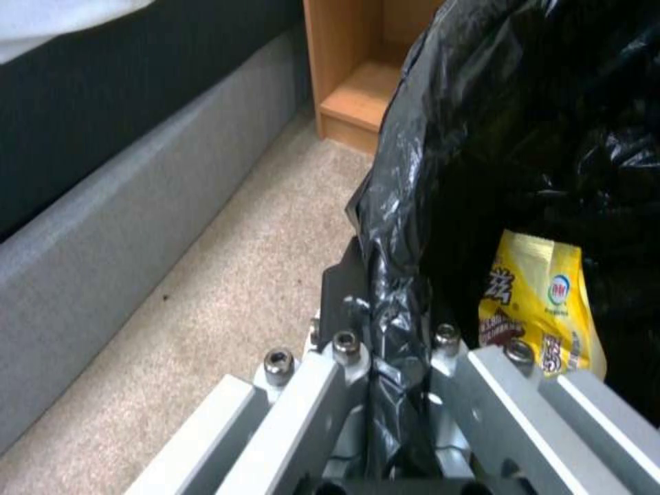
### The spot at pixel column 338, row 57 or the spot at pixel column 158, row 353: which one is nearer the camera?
the spot at pixel column 158, row 353

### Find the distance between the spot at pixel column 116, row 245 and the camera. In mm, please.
495 mm

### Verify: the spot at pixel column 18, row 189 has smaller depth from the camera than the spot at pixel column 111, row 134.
yes

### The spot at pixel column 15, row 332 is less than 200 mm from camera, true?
no

